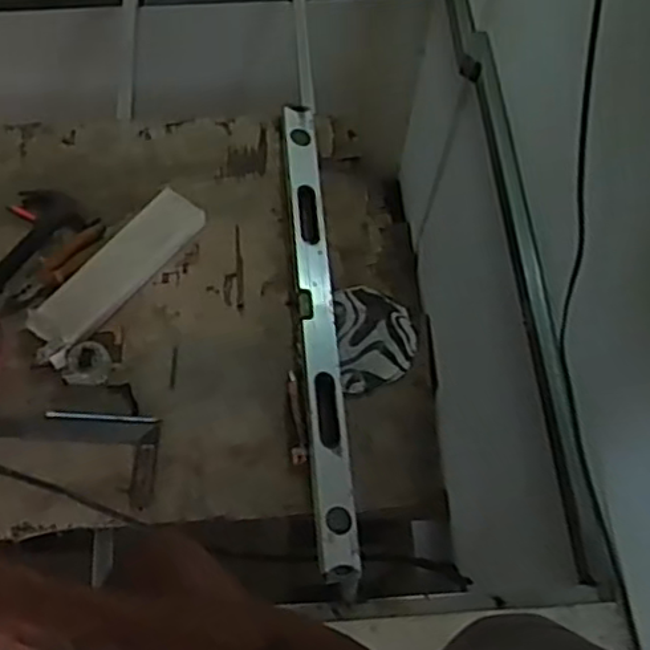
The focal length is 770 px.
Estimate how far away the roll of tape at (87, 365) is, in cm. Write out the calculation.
Edges: (62, 370), (111, 370)
Physical span ≈ 7.3 cm
Apparent span = 111 - 62 = 49 px
Distance from the camera = focal length · physical span / apparent span = 770 · 7.3 / 49 = 114.7 cm
